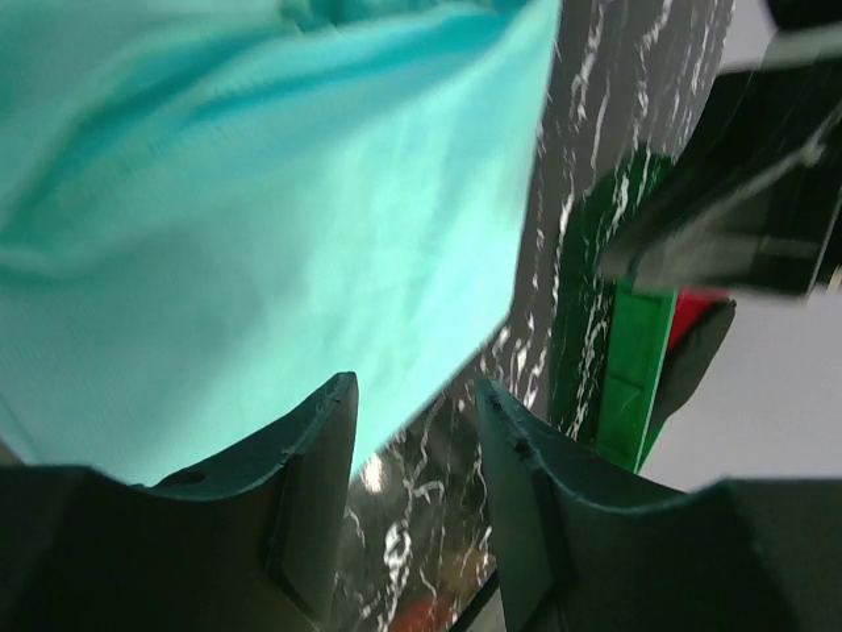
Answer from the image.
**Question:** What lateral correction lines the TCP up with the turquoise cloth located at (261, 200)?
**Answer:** 4.6 cm to the left

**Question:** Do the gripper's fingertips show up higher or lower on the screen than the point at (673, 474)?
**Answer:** Higher

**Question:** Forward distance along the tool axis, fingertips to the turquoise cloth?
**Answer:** About 4.2 cm

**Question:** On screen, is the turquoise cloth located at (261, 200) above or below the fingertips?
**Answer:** Above

